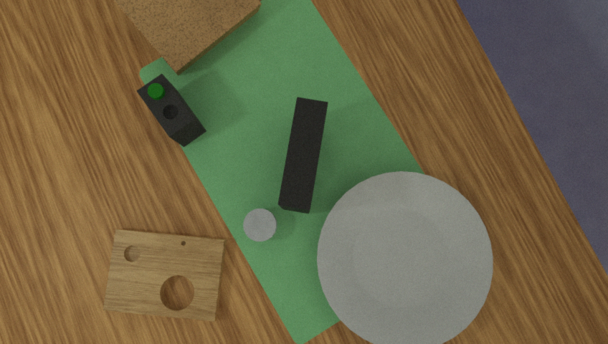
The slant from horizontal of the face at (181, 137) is 90°.
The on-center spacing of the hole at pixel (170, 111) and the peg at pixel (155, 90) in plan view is 1.0 inches.
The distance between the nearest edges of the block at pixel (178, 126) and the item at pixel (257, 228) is 4.3 inches.
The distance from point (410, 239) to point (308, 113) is 7.4 inches.
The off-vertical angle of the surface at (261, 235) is 90°.
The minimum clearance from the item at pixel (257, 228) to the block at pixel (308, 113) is 0.5 inches.
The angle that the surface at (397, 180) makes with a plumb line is 66°.
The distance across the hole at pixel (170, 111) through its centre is 0.6 inches.
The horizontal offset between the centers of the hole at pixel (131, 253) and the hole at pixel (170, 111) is 6.1 inches.
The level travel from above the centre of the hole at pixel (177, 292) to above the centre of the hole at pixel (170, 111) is 7.4 inches.
